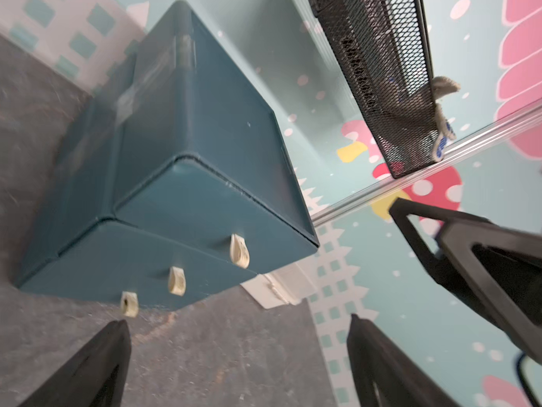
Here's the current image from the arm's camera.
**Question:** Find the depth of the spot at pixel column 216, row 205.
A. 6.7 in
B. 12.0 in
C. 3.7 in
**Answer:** A.

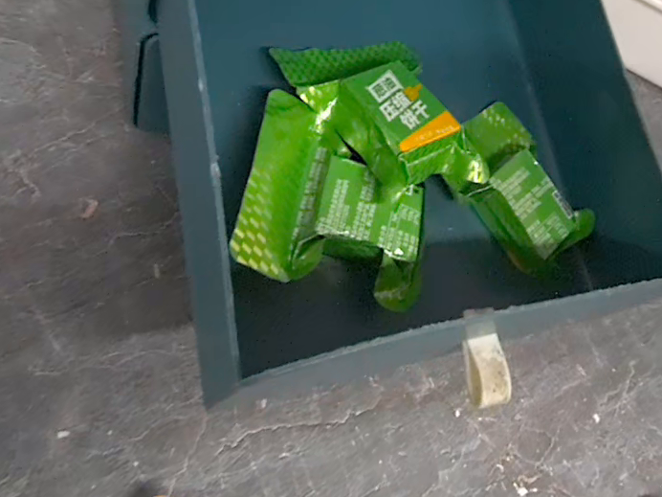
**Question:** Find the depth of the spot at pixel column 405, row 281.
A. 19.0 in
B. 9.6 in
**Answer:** B.

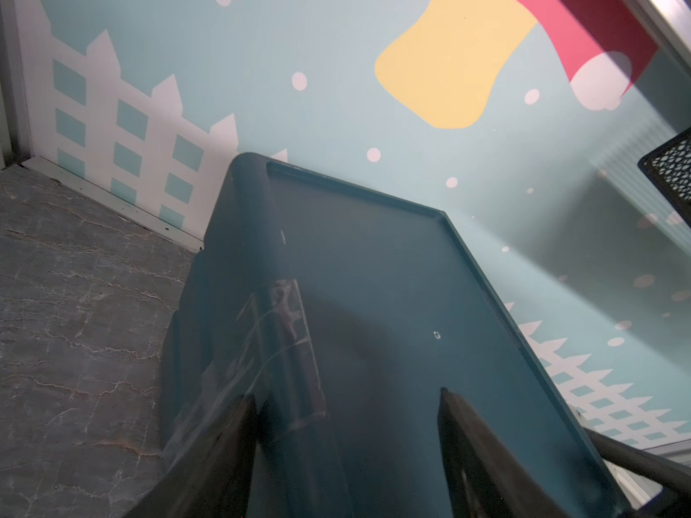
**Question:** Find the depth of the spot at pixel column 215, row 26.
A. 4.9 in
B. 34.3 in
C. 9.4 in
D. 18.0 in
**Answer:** C.

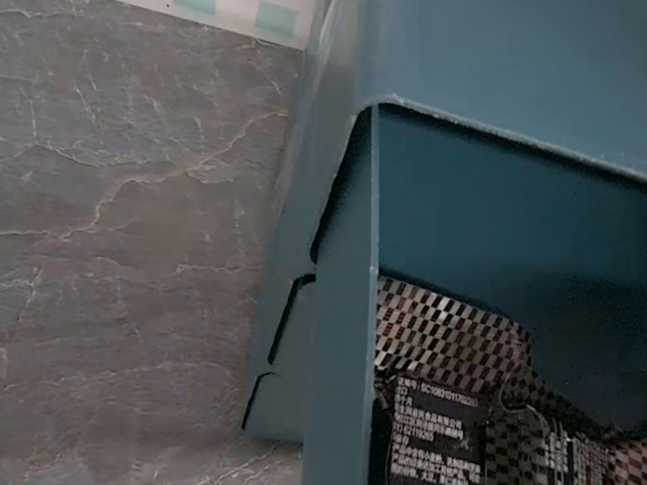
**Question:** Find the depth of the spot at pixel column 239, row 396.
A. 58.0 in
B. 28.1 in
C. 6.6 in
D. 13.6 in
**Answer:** D.

